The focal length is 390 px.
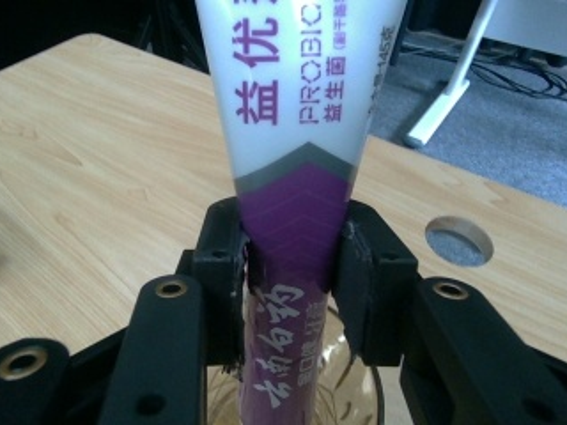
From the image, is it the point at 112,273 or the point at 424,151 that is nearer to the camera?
the point at 112,273

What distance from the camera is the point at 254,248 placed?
0.089 m

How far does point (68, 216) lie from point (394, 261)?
0.308 meters

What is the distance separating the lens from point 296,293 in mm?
91

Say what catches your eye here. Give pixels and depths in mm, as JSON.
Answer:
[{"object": "tube", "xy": [291, 151], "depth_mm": 75}]

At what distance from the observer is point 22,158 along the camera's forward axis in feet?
1.161

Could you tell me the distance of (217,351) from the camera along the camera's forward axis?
79mm

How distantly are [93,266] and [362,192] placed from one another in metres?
0.229

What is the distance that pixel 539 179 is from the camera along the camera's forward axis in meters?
1.276

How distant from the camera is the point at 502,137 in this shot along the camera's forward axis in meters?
1.415

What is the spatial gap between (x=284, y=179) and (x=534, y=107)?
180.0 centimetres

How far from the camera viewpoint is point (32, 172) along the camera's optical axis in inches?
13.47

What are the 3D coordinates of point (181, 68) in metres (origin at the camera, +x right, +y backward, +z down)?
(-0.131, -0.482, -0.185)

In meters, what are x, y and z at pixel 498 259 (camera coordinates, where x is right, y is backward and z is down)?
(0.161, -0.304, 0.035)

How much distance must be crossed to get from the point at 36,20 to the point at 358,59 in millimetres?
1338

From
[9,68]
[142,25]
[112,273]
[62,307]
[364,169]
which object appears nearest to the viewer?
[62,307]

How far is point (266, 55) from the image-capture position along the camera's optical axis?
0.211 feet

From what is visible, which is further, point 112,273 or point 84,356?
point 112,273
